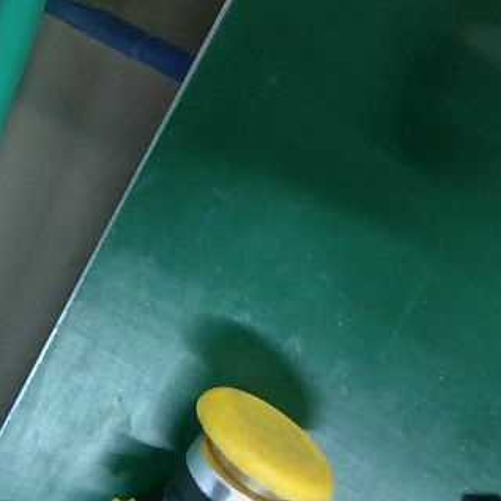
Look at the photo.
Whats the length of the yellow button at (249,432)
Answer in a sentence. A ruler laid along the yellow button at (249,432) would read about 3.9 centimeters.
